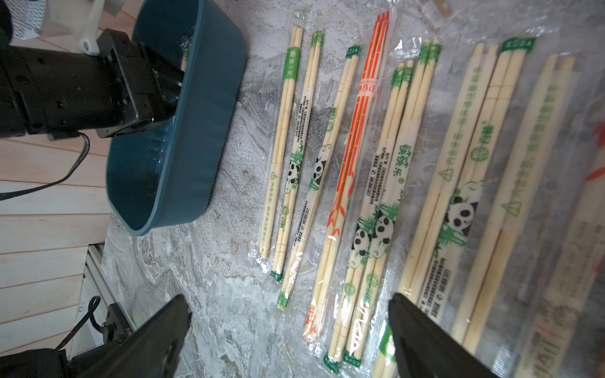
Q1. Distance and direction, both horizontal and vertical, from the gripper's aim to the panda seen at <385, 226>?
(A) left by 6.0 centimeters, then up by 0.5 centimeters
(B) right by 6.0 centimeters, then up by 0.5 centimeters
A1. B

Q2. How big is the sideways gap from the hand to the shallow dark teal plastic tray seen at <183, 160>, and which way?
(A) left by 10.6 centimeters
(B) right by 10.6 centimeters
A2. A

Q3. Along the approach direction, how far is the panda seen at <385, 226> past the fingertips?
(A) 0.9 centimeters
(B) 1.6 centimeters
(C) 5.1 centimeters
(D) 2.9 centimeters
A3. C

Q4. How far is it, along the gripper's heading, from the fingertips to the shallow dark teal plastic tray?
(A) 25.3 centimeters
(B) 12.9 centimeters
A4. B

